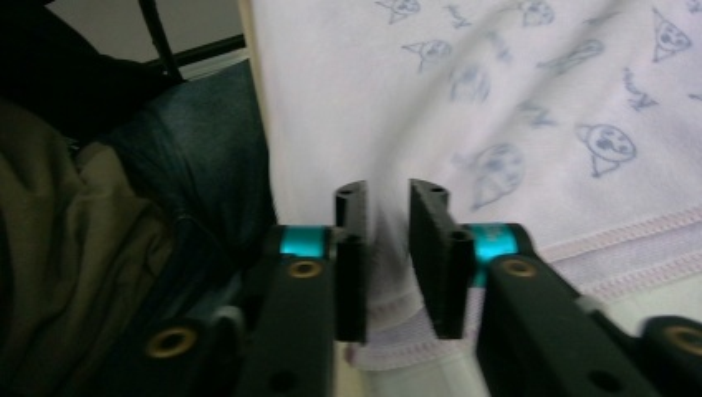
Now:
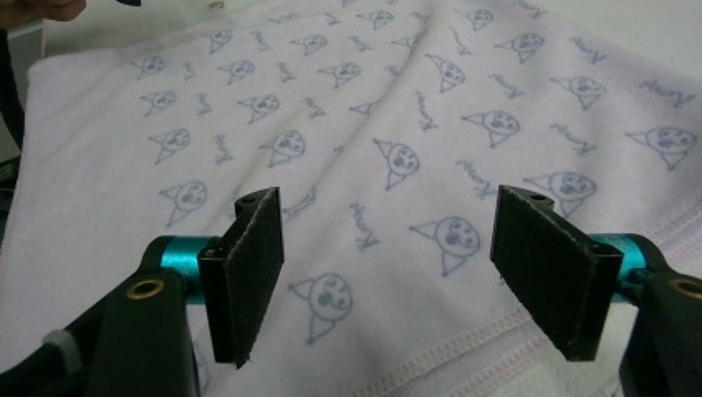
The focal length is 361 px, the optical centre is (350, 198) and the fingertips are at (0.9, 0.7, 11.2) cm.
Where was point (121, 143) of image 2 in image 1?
[349, 5]
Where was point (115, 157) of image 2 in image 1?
[346, 17]
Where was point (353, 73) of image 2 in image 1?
out of view
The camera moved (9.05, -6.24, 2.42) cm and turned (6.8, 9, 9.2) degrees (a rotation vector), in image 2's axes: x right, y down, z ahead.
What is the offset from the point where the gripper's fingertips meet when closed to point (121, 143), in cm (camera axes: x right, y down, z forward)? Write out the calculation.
Match in image 1: (349, 5)
Lens distortion: small
Without the rotation = (349, 5) rotated by (-6.8, -9, -9.2) degrees = (267, 61)
Parallax in x = 267 - 121 = 146 px
Pixels from centre = 267 - 350 = -83 px
Depth = (focal length * move right - pixels from centre * move ahead) / parallax = (361 * 9.05 - (-83) * 2.42) / 146 = (3267.05 - (-200.86)) / 146 = 3467.91 / 146 = 23.8 cm
Right of the camera = (x - centre x) * depth / focal length = (121 - 350) * 23.8 / 361 = -15.1 cm
Down from the camera = (y - centre y) * depth / focal length = (143 - 198) * 23.8 / 361 = -3.6 cm
From the fingertips = (right, down, depth) - fingertips = (-15.1, -3.6, 23.8) - (0.9, 0.7, 11.2) = (-16.0, -4.3, 12.6) cm
If I closed now, would that point be between the fingertips? no
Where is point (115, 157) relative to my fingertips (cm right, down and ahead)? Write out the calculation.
Match in image 1: (346, 17)
Lens distortion: small
Without the rotation = (346, 17) rotated by (-6.8, -9, -9.2) degrees = (266, 72)
Parallax in x = 266 - 115 = 151 px
Pixels from centre = 266 - 350 = -84 px
Depth = (focal length * move right - pixels from centre * move ahead) / parallax = (361 * 9.05 - (-84) * 2.42) / 151 = (3267.05 - (-203.28)) / 151 = 3470.33 / 151 = 23.0 cm
Right of the camera = (x - centre x) * depth / focal length = (115 - 350) * 23.0 / 361 = -15.0 cm
Down from the camera = (y - centre y) * depth / focal length = (157 - 198) * 23.0 / 361 = -2.6 cm
From the fingertips = (right, down, depth) - fingertips = (-15.0, -2.6, 23.0) - (0.9, 0.7, 11.2) = (-15.9, -3.3, 11.8) cm
If I closed now, would that point be between the fingertips? no
